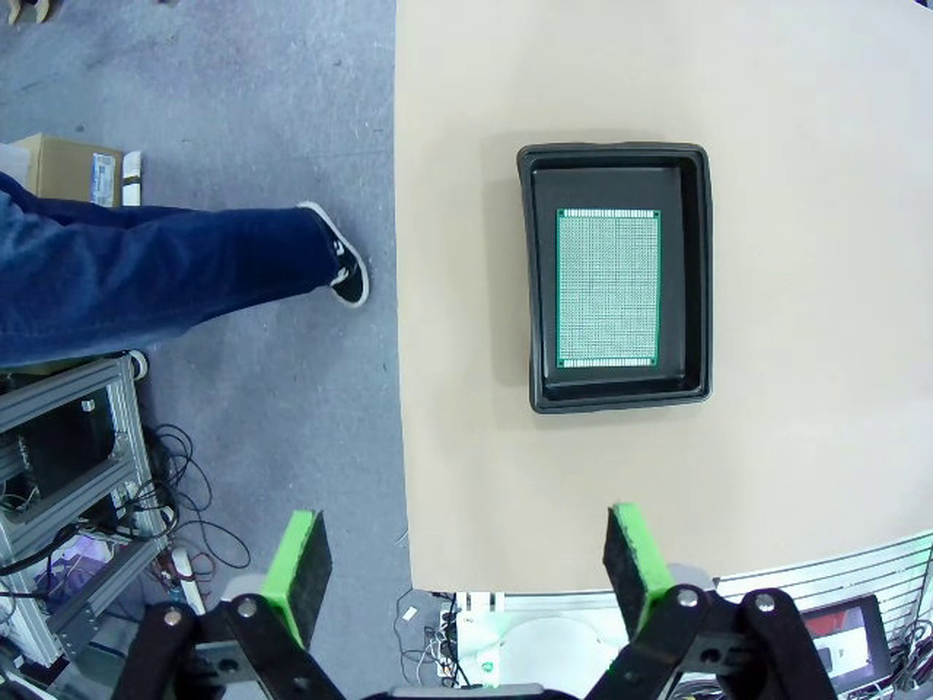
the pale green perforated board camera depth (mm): 377
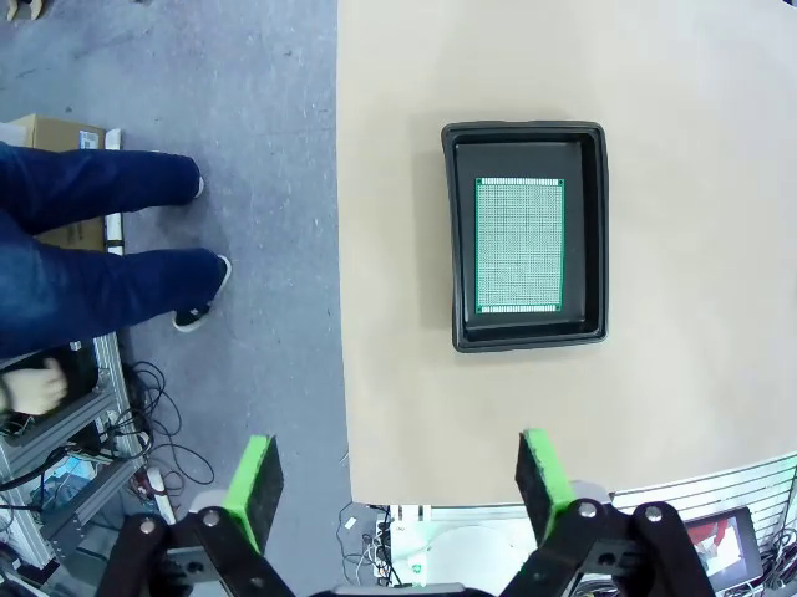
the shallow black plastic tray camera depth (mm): 366
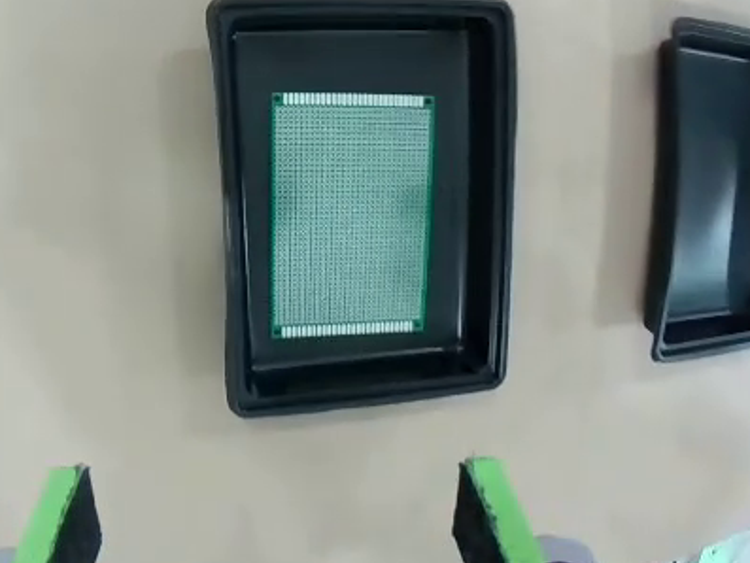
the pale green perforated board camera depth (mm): 321
